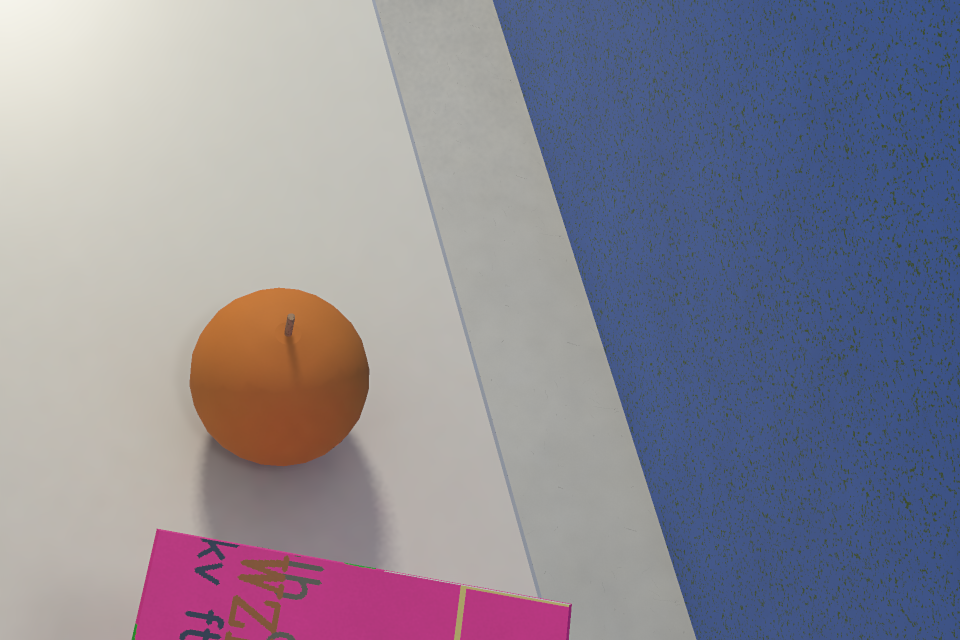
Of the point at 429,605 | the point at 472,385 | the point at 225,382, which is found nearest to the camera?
the point at 429,605

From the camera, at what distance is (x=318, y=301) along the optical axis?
25.16 inches

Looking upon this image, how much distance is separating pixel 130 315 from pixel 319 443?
3.78 inches

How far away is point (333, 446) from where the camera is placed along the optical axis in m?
0.641

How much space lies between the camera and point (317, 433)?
62.7cm

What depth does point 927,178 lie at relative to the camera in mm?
973

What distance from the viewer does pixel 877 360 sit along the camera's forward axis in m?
1.045

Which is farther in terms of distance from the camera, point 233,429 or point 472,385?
point 472,385

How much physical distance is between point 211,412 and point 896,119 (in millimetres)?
497

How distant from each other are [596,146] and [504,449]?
0.235 metres

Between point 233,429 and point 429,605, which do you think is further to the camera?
point 233,429

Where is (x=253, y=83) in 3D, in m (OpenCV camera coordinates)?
(-0.088, -0.092, 0.746)

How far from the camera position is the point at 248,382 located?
24.30 inches

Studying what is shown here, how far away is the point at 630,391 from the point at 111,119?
0.745 m

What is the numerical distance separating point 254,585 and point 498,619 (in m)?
0.059

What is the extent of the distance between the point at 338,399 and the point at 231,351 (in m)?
0.038

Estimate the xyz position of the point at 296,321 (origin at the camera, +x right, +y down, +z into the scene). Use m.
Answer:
(-0.060, 0.000, 0.626)

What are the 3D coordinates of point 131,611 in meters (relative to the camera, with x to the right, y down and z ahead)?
(-0.112, 0.094, 0.621)

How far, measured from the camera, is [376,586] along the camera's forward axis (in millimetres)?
459

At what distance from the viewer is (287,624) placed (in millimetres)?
450

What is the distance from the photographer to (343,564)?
46.1 cm

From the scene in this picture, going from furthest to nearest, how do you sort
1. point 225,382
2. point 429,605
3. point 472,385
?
1. point 472,385
2. point 225,382
3. point 429,605
